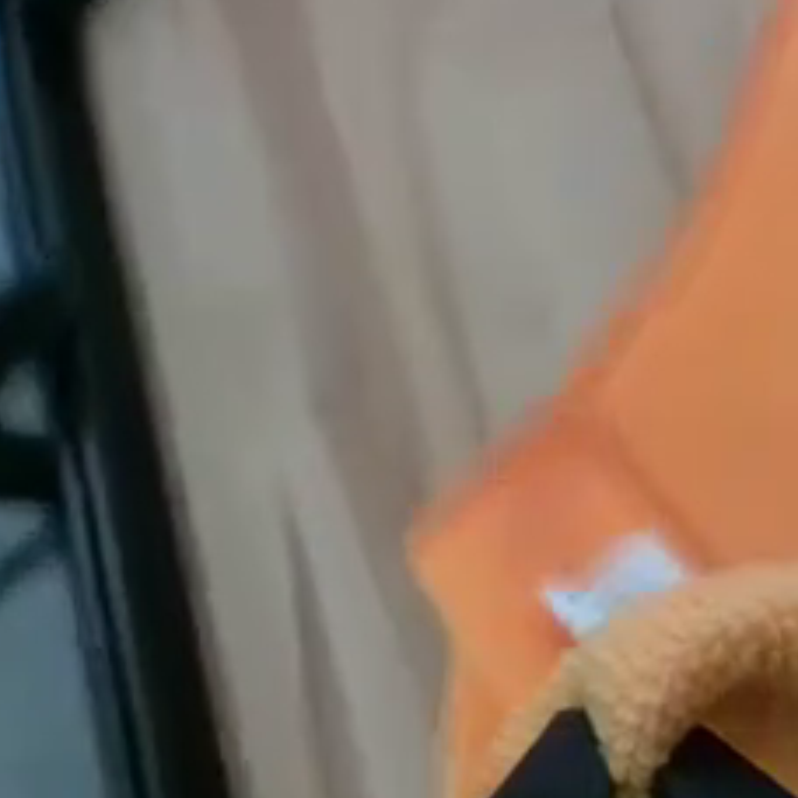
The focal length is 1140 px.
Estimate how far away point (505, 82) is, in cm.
24.8
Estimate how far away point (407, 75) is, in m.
0.268
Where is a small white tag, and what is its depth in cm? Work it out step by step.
Pixel: (642, 554)
Edges: (556, 615), (669, 551)
Span in the image = √((669 − 556)² + (615 − 551)²) = 130 px
True span ≈ 2.4 cm
Depth = focal length × true span ÷ span in the image = 1140 × 2.4 ÷ 130 = 21.0 cm
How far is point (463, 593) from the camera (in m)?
0.218
